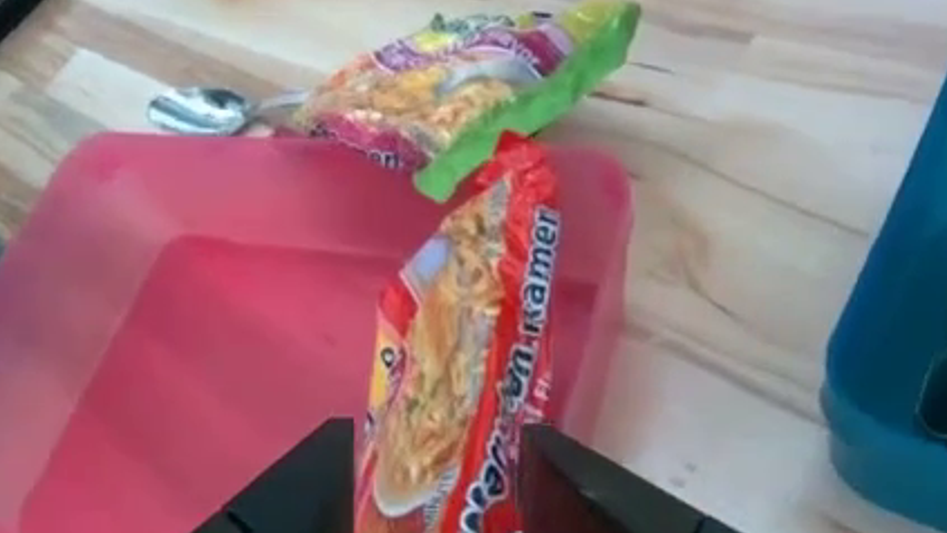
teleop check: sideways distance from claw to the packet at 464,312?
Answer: Right: 1.3 cm
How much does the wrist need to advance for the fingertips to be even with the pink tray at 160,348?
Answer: 22.8 cm
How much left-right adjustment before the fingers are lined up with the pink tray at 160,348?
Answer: Left: 11.3 cm
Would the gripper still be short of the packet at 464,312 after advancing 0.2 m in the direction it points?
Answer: No
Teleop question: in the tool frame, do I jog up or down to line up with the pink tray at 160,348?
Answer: Down
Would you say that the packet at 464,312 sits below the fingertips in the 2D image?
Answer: No
